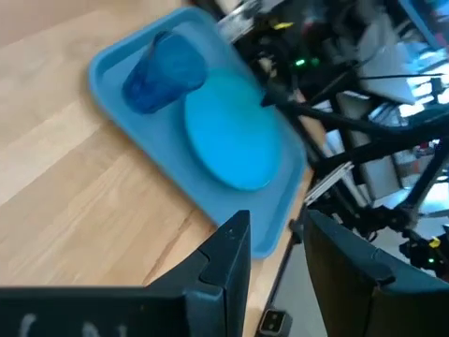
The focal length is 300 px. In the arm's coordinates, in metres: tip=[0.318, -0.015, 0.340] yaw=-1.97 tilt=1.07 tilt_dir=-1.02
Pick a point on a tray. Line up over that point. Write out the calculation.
Tray: at (155, 130)
Where the gripper would land: (27, 283)
Offset right in the picture ≈ 0.112 m
Offset up in the picture ≈ 0.241 m
Picture right, in the arm's axes = (cos(yaw), sin(yaw)) = (cos(-1.97), sin(-1.97)) = (-0.389, -0.921)
Picture up, in the arm's axes = (-sin(yaw), cos(yaw)) = (0.921, -0.389)
Move = offset right × picture right + offset up × picture up = 0.112 × (-0.389, -0.921) + 0.241 × (0.921, -0.389) = (0.178, -0.197) m
New position = tip + move = (0.318, -0.015) + (0.178, -0.197) = (0.496, -0.212) m
Distance to move = √(0.178² + (-0.197)²) = 0.266 m
Lined up to begin with (within 0.02 m)? 0.266 ≥ 0.02, so no
